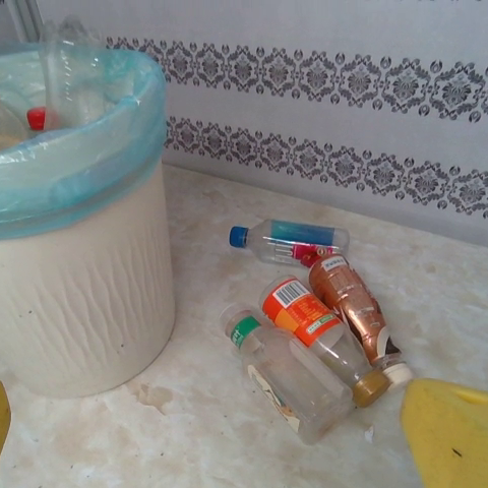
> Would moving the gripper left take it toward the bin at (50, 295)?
Yes
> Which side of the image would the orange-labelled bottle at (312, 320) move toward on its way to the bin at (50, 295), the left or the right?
Left
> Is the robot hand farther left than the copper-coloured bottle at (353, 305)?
Yes
